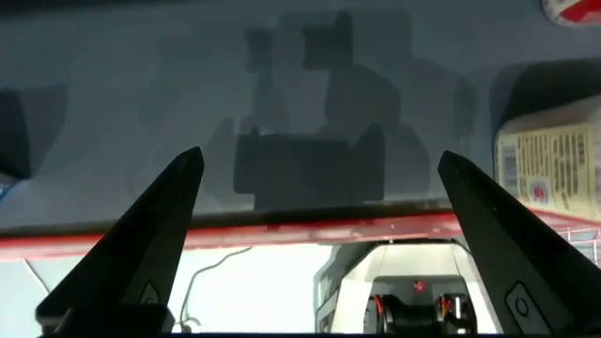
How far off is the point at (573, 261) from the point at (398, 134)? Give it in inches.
About 4.8 inches

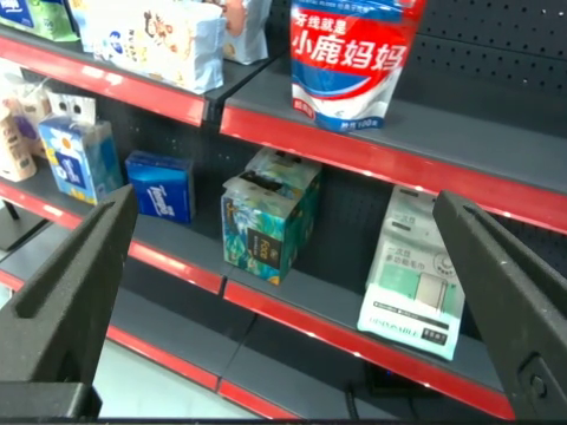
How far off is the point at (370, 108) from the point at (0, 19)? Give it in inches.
About 25.4 inches

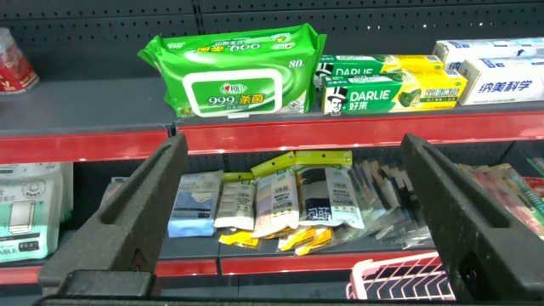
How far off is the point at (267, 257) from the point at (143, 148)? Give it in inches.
About 18.0 inches

